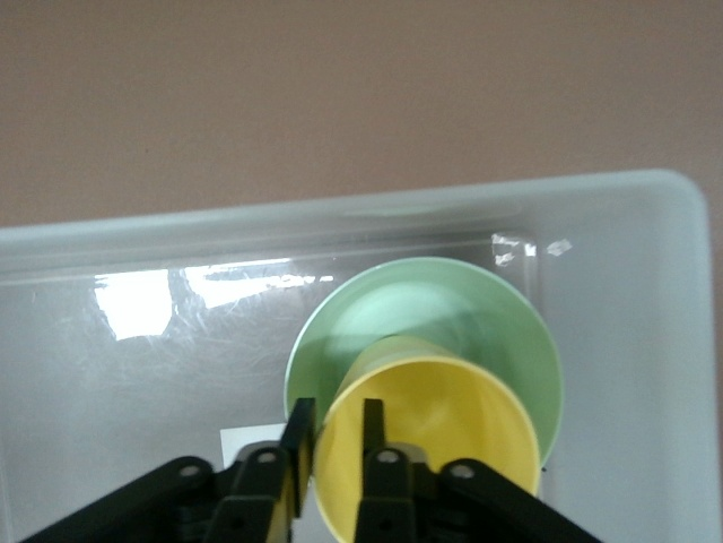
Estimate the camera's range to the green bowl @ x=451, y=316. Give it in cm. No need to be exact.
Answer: 22 cm.
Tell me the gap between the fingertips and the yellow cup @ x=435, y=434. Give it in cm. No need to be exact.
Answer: 6 cm.
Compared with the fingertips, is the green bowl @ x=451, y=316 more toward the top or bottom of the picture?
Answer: Top.
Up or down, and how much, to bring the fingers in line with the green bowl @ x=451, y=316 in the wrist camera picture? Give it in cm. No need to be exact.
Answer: 4 cm up.
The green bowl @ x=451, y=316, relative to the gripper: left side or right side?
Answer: Right.
